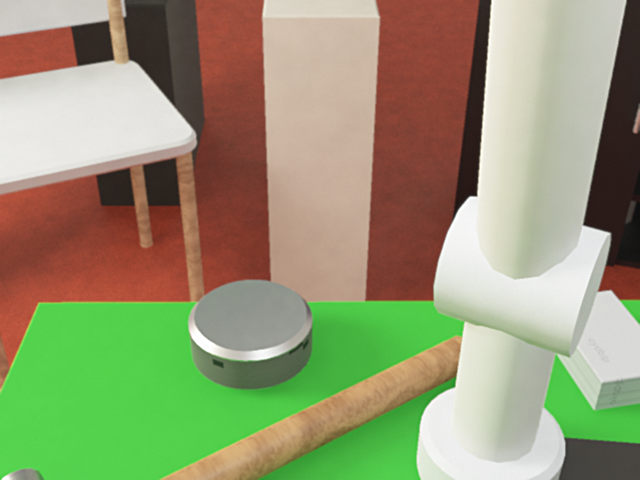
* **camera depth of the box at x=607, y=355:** 53.2 cm
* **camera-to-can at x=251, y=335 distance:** 53.2 cm
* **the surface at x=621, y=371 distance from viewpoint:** 51.9 cm
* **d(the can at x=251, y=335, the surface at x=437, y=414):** 13.4 cm
